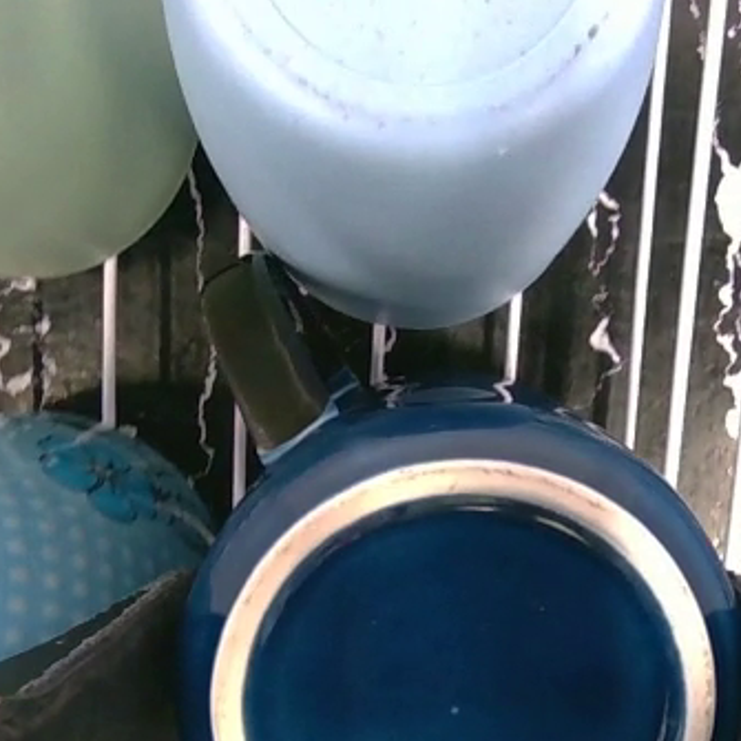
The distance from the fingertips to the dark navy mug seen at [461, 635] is 3 cm.
